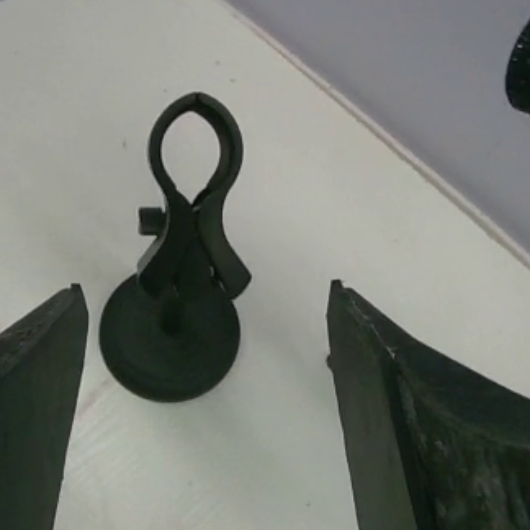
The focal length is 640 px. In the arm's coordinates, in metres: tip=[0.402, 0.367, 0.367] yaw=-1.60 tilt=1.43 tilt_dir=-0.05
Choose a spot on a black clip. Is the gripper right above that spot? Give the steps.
Black clip: at (169, 334)
Where the gripper would land: (154, 512)
Gap right in the picture ≈ 0.004 m
Gap up in the picture ≈ 0.123 m
Picture right, in the arm's axes = (cos(yaw), sin(yaw)) = (cos(-1.60), sin(-1.60)) = (-0.029, -1.000)
Picture up, in the arm's axes = (-sin(yaw), cos(yaw)) = (1.000, -0.029)
Move = gap right × picture right + gap up × picture up = 0.004 × (-0.029, -1.000) + 0.123 × (1.000, -0.029) = (0.123, -0.008) m
Goal = tip + move = (0.402, 0.367) + (0.123, -0.008) = (0.525, 0.359) m
Length of the move = √(0.123² + (-0.008)²) = 0.123 m
Lined up (within 0.02 m)? 0.123 ≥ 0.02, so no
